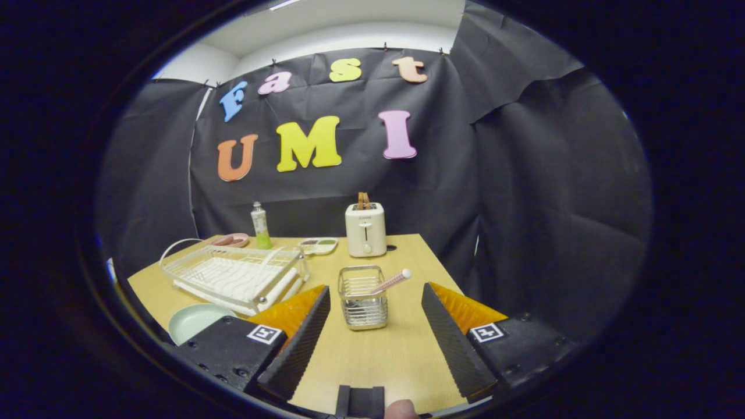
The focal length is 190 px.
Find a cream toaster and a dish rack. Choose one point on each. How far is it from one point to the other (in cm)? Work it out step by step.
Cream toaster: at (365, 220), depth ≈ 54.3 cm
Dish rack: at (244, 280), depth ≈ 35.1 cm
Offset in the image plane ≈ 34.4 cm
Depth offset = 54.3 − 35.1 = 19.2 cm
Distance = √(offset in the image plane² + depth offset²) = √(34.4² + 19.2²) = 39.4 cm
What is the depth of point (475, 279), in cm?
90.9
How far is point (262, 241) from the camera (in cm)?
62.9
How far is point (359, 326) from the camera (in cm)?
24.1
